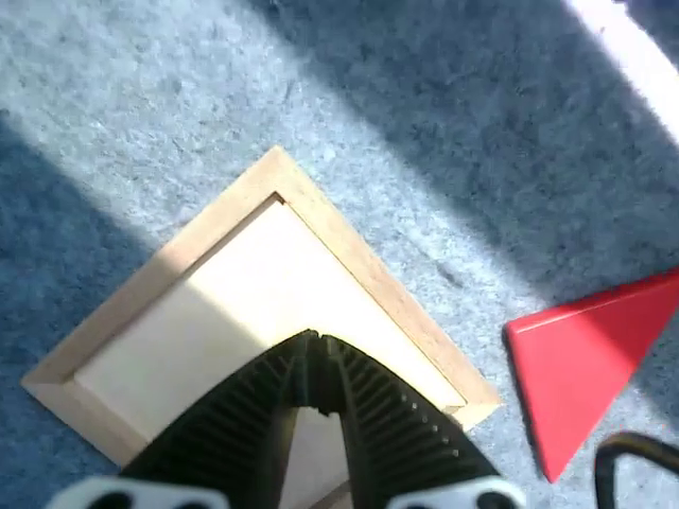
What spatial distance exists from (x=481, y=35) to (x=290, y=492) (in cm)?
17.7

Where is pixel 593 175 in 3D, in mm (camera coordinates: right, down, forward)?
(81, -27, 162)

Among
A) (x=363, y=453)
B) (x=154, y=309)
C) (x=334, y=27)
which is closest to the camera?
(x=363, y=453)

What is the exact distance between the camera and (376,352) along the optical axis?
0.572 feet

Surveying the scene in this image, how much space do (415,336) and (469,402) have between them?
31mm

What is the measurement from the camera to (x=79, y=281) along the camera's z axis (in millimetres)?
165

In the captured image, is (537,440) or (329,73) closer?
(329,73)

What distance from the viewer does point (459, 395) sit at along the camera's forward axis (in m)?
0.177

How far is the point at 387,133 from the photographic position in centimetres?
15.5

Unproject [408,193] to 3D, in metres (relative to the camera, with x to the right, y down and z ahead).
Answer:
(0.019, -0.021, 0.161)

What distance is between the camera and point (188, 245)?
0.512 feet

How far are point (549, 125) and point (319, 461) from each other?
0.147 m

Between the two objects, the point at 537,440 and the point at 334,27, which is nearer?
the point at 334,27

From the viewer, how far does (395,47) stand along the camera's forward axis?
14.8 centimetres

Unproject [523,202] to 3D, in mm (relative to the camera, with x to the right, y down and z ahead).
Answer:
(58, -18, 163)

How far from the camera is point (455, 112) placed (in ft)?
0.506

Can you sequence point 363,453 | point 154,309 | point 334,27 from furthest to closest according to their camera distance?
point 154,309, point 334,27, point 363,453

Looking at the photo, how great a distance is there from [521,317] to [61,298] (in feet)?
0.534

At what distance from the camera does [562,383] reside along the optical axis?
173mm

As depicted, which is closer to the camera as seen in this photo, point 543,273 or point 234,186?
point 234,186

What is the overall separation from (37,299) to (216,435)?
0.382ft

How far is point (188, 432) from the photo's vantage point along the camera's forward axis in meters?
0.087

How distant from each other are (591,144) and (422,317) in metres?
0.081
